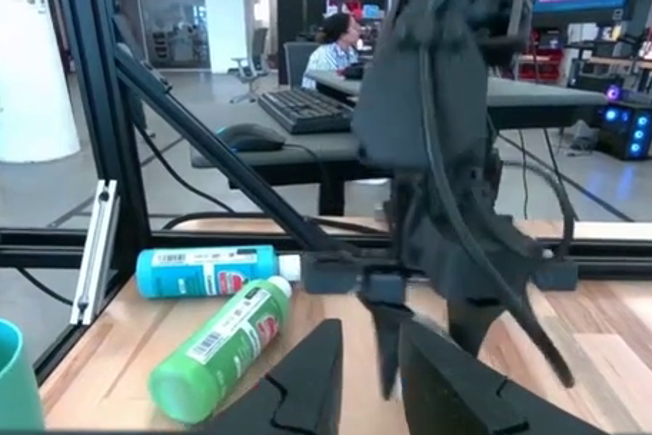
Would turning the camera to the left make the green bottle at (195, 377) drift toward the edge of the frame? Answer: No.
Which direction, right or left, would a camera pan that heads away from the green bottle at (195, 377)? Answer: Right.
